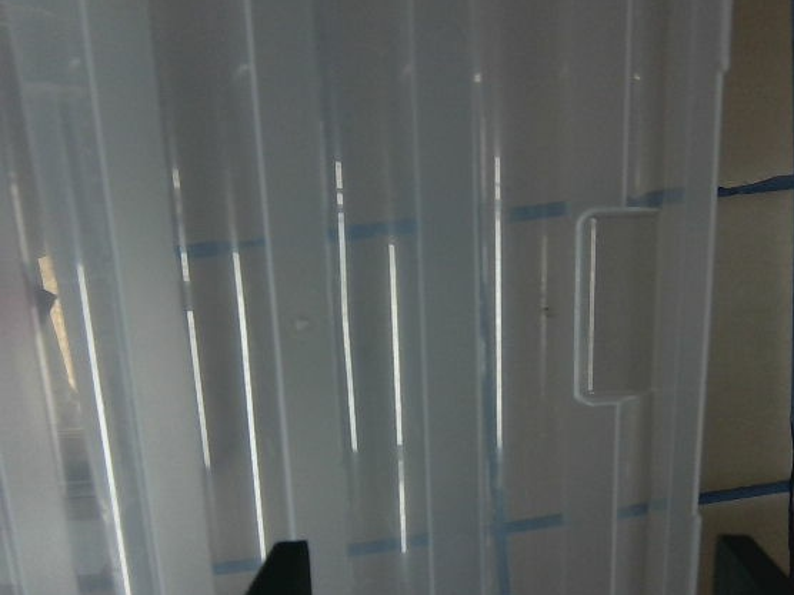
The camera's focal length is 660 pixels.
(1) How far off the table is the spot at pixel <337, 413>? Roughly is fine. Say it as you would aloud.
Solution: zero inches
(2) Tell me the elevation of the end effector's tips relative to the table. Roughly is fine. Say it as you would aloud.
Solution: twelve inches
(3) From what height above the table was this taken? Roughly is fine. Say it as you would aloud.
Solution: eighteen inches
